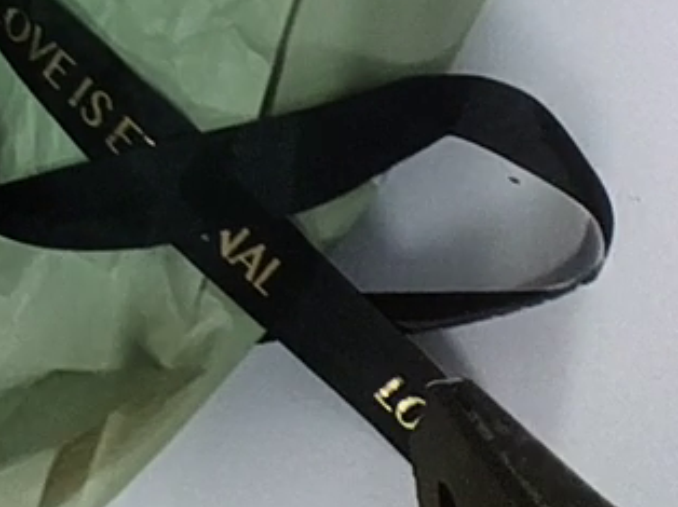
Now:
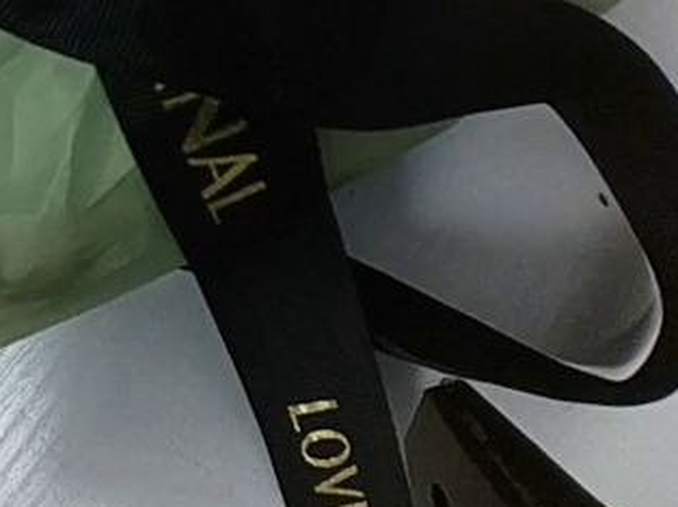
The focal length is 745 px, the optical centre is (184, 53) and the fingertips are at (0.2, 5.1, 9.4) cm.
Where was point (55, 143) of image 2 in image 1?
[160, 284]
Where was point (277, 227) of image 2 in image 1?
[302, 288]
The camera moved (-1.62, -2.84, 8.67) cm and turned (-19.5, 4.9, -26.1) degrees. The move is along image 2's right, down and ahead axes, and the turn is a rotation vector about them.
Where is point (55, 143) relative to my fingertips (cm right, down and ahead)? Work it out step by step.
Same point in image 1: (160, 284)
Lens distortion: small
Corrected for the turn = (160, 284) rotated by (19.5, -4.9, 26.1) degrees = (59, -14)
Disparity in y = -14 - 143 = -157 px
Pixels from centre = -14 - 53 = -67 px
Depth = (focal length * move down - pixels from centre * move ahead) / disparity = (745 * (-2.84) - (-67) * 8.67) / (-157) = (-2115.8 - (-580.89)) / (-157) = -1534.91 / (-157) = 9.8 cm
Right of the camera = (x - centre x) * depth / focal length = (55 - 184) * 9.8 / 745 = -1.7 cm
Down from the camera = (y - centre y) * depth / focal length = (143 - 53) * 9.8 / 745 = 1.2 cm
From the fingertips = (right, down, depth) - fingertips = (-1.7, 1.2, 9.8) - (0.2, 5.1, 9.4) = (-1.9, -3.9, 0.4) cm
Between the fingers? no
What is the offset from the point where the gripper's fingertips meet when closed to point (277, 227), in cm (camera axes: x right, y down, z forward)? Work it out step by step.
Same point in image 1: (302, 288)
Lens distortion: small
Corrected for the turn = (302, 288) rotated by (19.5, -4.9, 26.1) degrees = (181, 47)
Disparity in y = 47 - 227 = -180 px
Pixels from centre = 47 - 53 = -6 px
Depth = (focal length * move down - pixels from centre * move ahead) / disparity = (745 * (-2.84) - (-6) * 8.67) / (-180) = (-2115.8 - (-52.02)) / (-180) = -2063.78 / (-180) = 11.5 cm
Right of the camera = (x - centre x) * depth / focal length = (277 - 184) * 11.5 / 745 = 1.4 cm
Down from the camera = (y - centre y) * depth / focal length = (227 - 53) * 11.5 / 745 = 2.7 cm
From the fingertips = (right, down, depth) - fingertips = (1.4, 2.7, 11.5) - (0.2, 5.1, 9.4) = (1.2, -2.4, 2.1) cm
Between the fingers? no
